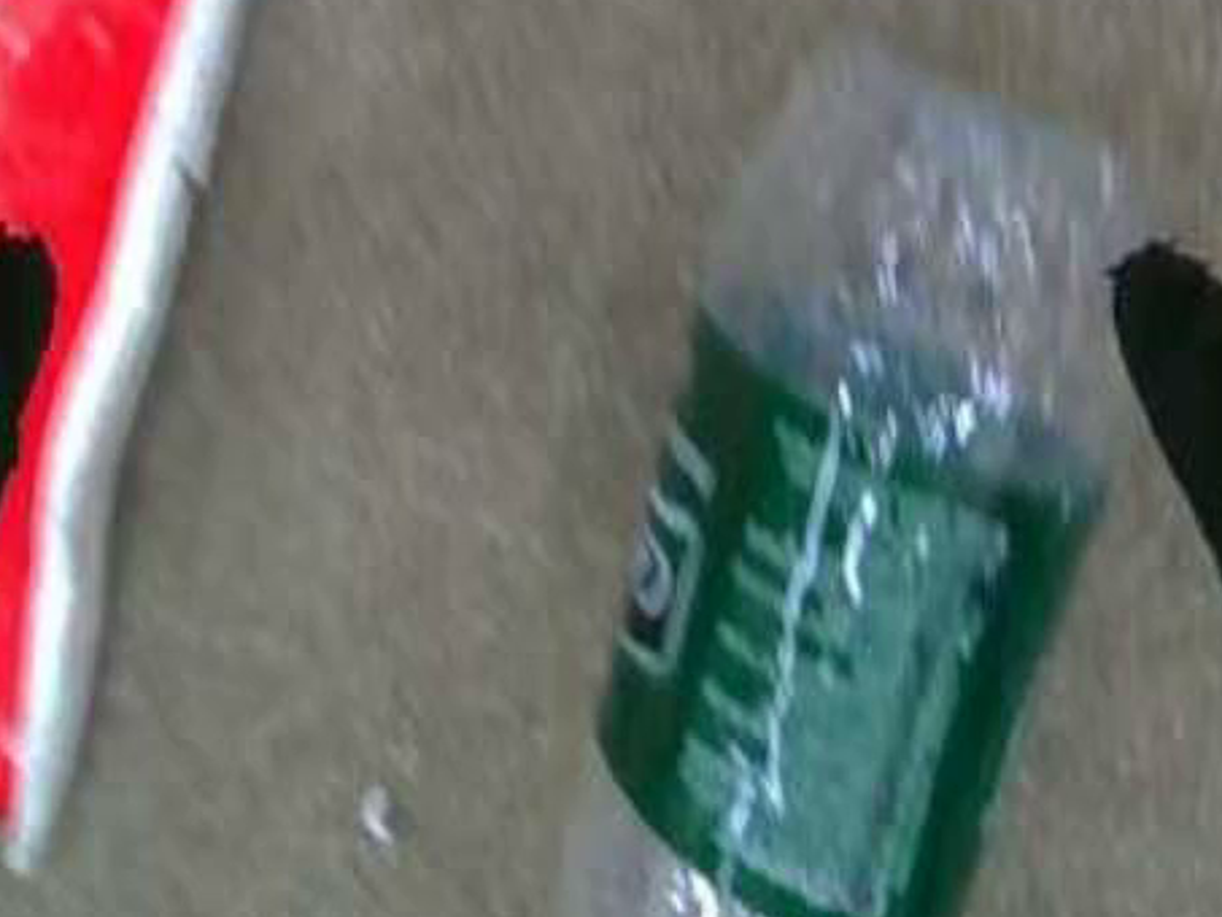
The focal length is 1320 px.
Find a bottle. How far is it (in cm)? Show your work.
Position in the image: (875, 505)
Edge pixels: (632, 569), (1033, 668)
Apparent size = sqrt((1033 - 632)**2 + (668 - 569)**2) = 413 px
Real size ~ 5.5 cm
Depth = focal length * real size / apparent size = 1320 * 5.5 / 413 = 17.6 cm
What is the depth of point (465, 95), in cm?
23.5
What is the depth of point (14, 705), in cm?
24.3
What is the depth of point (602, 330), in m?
0.234
